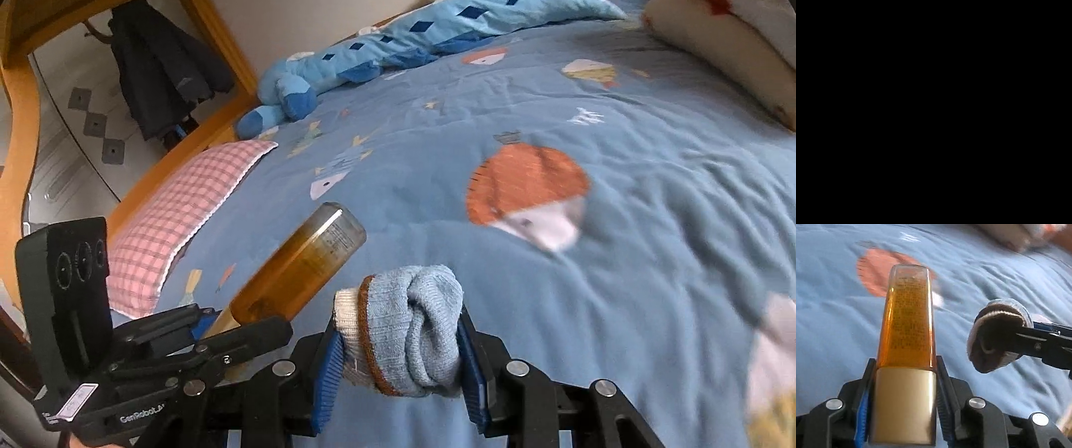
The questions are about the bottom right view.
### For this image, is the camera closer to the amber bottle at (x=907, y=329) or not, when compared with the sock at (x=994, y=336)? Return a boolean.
true

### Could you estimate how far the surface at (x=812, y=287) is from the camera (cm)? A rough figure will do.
26 cm, roughly.

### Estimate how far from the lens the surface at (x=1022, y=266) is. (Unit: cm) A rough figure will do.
It's roughly 53 cm from the lens.

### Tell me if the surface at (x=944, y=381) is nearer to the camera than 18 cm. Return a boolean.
true

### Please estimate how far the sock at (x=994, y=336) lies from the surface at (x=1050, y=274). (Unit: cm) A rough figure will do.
approx 58 cm

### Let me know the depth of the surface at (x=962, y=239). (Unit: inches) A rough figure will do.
About 22 in from the camera.

